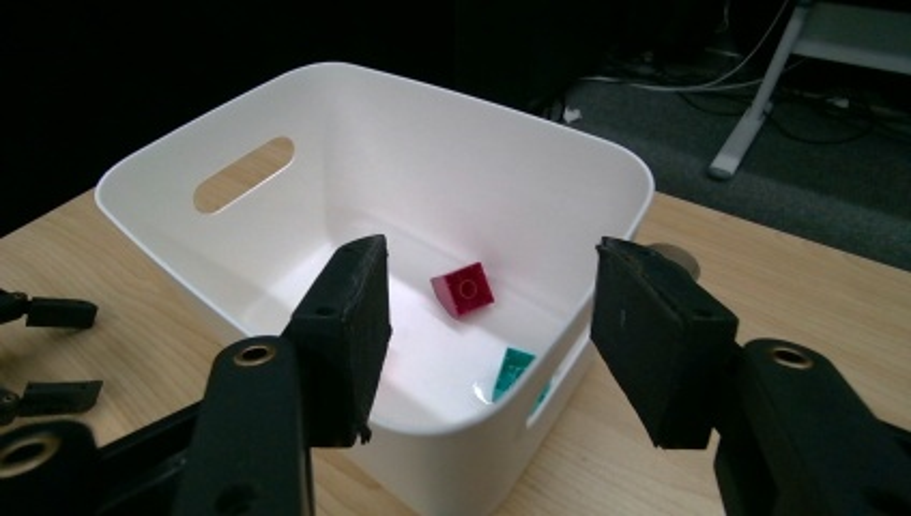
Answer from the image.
How wide should I open the fingers to get around the magenta cube at column 463, row 291 (centimetres)? Answer: around 4.0 centimetres
How far does the camera sit from the magenta cube at column 463, row 291 (centimetres)? Answer: around 33.8 centimetres
